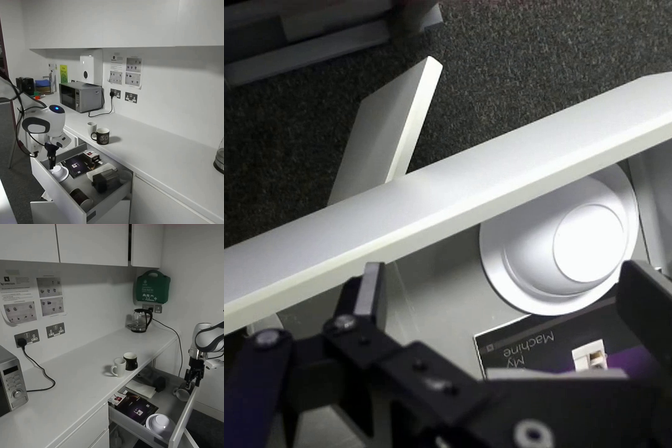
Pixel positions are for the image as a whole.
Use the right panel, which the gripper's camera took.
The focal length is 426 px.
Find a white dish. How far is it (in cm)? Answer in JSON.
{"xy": [587, 246], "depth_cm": 36.3}
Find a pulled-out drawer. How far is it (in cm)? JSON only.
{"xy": [422, 204], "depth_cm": 26.2}
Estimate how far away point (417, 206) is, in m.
0.266
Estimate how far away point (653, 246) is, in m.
0.433
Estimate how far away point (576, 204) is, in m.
0.355
